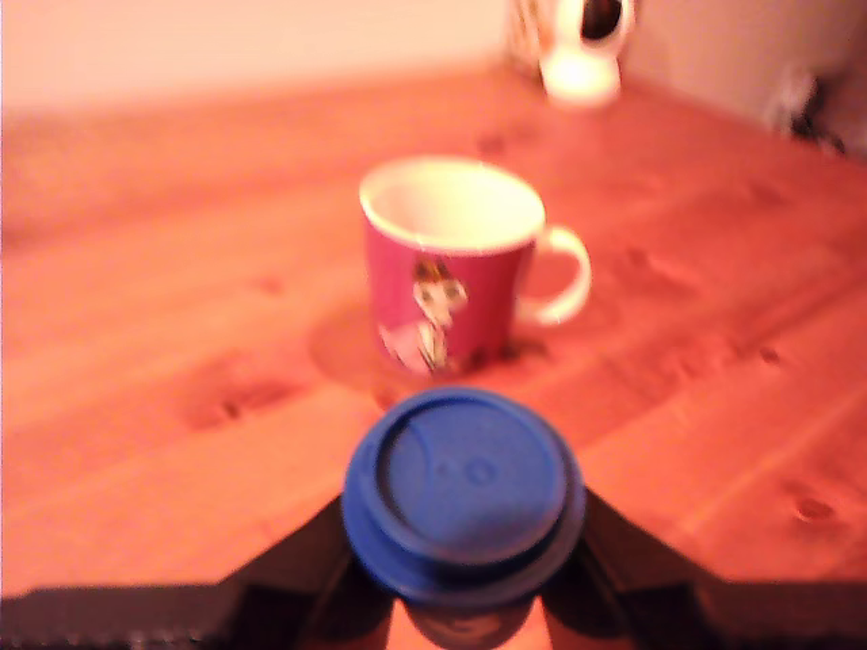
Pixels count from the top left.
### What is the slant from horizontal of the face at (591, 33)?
About 76°

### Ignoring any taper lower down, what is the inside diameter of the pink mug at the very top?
About 8 cm

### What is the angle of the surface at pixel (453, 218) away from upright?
About 13°

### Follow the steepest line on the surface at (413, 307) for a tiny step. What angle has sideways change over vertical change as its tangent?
About 7°

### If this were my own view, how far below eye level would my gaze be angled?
About 38°

